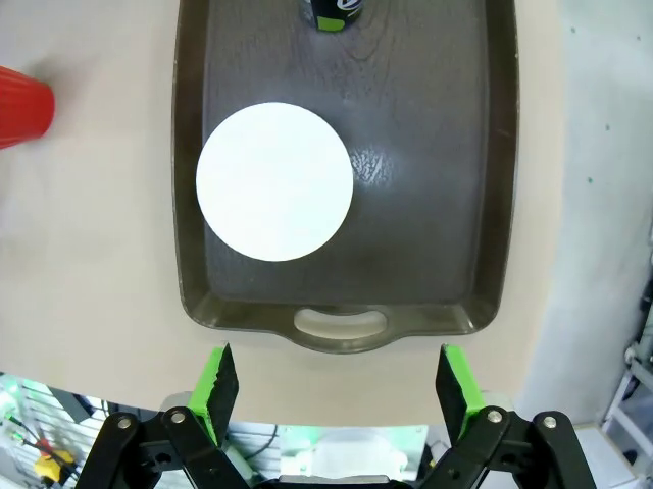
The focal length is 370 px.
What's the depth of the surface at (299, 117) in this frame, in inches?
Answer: 9.5 inches from the camera.
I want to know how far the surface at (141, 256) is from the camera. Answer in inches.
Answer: Depth: 12.9 inches.
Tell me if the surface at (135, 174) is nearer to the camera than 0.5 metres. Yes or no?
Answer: Yes.
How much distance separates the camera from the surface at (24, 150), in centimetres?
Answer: Looks like 29.6 centimetres.
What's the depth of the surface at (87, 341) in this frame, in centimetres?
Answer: Around 35.5 centimetres.
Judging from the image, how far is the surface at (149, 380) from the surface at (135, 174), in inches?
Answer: approx 8.9 inches
